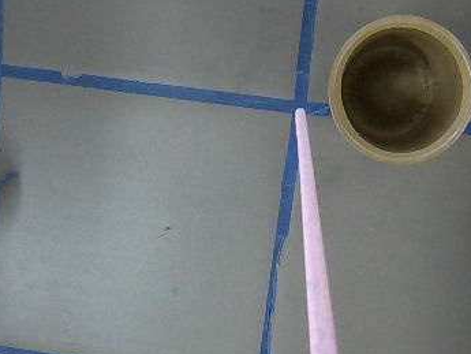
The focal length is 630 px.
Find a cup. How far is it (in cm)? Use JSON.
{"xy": [402, 75], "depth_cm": 46.4}
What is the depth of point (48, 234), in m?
0.527
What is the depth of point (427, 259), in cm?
50.0
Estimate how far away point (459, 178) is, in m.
0.486
